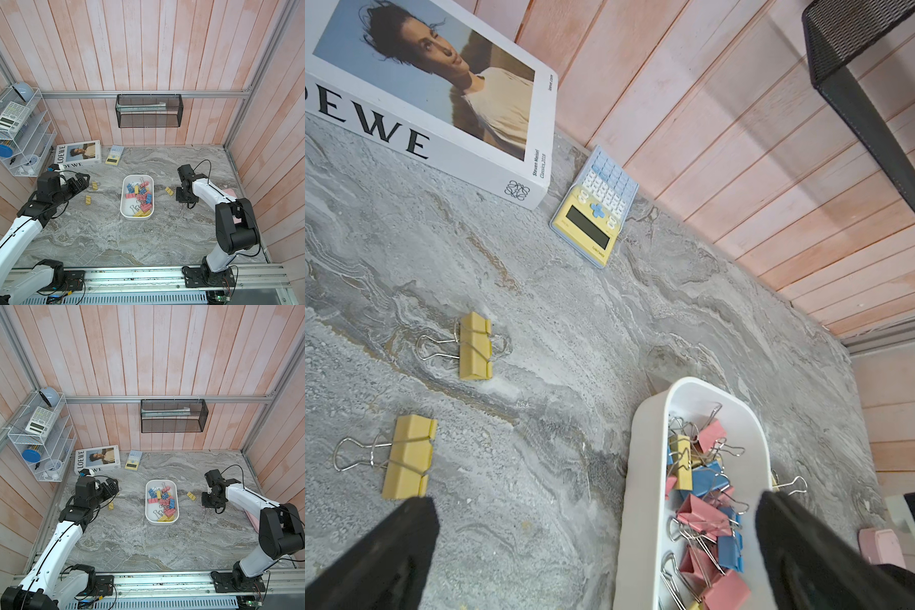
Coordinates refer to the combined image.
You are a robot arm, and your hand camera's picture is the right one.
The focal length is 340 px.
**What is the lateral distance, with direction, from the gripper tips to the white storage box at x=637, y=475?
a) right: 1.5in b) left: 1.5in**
a)

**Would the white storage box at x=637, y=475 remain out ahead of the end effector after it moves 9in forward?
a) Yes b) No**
b)

